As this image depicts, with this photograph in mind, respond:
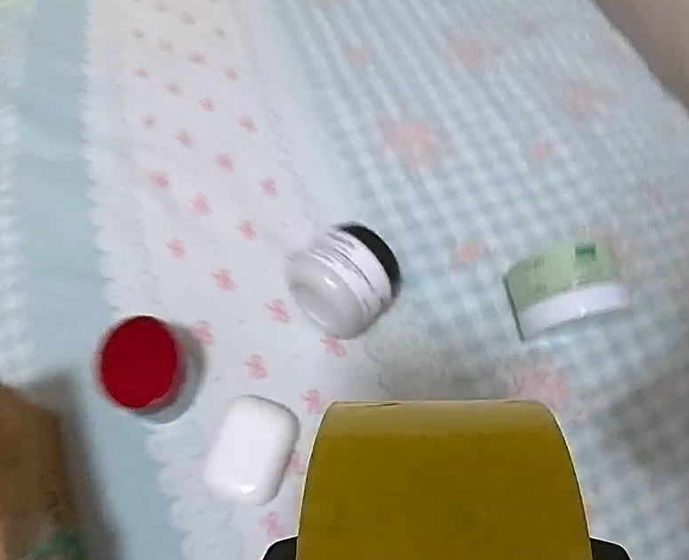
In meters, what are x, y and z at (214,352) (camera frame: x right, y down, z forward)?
(-0.078, 0.041, 0.319)

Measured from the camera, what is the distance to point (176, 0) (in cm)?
46.4

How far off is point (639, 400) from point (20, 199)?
0.459 meters

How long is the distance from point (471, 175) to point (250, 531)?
0.895ft

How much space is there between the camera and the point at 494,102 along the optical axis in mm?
412

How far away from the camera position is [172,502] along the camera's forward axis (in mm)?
280

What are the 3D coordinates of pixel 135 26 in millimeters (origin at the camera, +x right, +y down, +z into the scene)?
(-202, -237, 448)

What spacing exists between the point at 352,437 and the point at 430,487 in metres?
0.017

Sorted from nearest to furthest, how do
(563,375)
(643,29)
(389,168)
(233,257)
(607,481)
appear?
(607,481), (563,375), (233,257), (389,168), (643,29)

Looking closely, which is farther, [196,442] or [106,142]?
[106,142]

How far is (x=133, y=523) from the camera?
0.274 m

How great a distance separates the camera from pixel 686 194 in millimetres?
384

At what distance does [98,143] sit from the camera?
388 millimetres

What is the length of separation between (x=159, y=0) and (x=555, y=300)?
1.480ft

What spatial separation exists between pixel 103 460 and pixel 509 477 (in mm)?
279

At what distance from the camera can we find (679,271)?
0.347 metres

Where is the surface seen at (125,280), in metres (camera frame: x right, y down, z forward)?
(-0.143, -0.004, 0.338)

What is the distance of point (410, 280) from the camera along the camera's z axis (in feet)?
1.118

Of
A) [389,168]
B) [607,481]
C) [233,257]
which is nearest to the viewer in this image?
[607,481]

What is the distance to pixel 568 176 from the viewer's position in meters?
0.381

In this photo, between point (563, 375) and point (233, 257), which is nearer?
point (563, 375)

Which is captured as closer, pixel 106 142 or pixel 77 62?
pixel 106 142

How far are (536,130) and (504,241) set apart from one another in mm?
111
